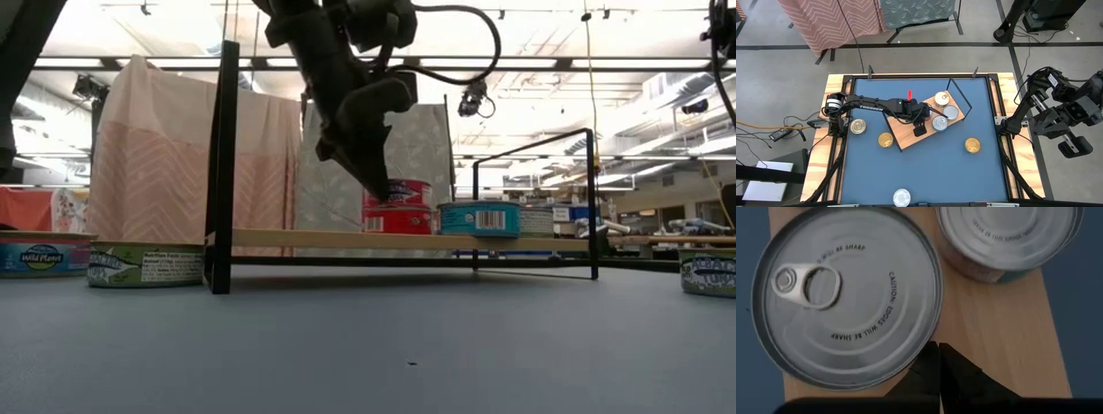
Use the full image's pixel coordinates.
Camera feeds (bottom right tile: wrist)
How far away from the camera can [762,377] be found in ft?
0.66

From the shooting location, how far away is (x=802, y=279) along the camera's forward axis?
3.75 inches

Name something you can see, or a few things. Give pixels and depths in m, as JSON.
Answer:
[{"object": "board", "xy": [1000, 340], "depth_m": 0.146}]

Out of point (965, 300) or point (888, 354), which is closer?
point (888, 354)

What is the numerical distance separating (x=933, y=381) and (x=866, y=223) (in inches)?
3.01

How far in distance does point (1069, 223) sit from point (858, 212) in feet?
0.39

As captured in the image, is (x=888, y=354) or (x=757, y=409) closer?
(x=888, y=354)

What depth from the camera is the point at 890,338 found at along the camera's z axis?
3.68 inches

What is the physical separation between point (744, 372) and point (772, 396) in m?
0.04

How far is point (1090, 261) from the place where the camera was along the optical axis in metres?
0.20

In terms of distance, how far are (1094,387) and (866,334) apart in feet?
0.67

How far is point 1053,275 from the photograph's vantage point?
199 mm

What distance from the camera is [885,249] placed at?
0.10 metres

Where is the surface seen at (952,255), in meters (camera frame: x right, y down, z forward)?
(0.022, -0.037, 0.147)

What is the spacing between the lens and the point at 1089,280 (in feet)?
0.64

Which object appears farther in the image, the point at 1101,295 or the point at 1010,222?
the point at 1101,295

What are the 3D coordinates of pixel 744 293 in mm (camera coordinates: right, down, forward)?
(-175, -17, 216)

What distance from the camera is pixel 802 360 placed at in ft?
0.31
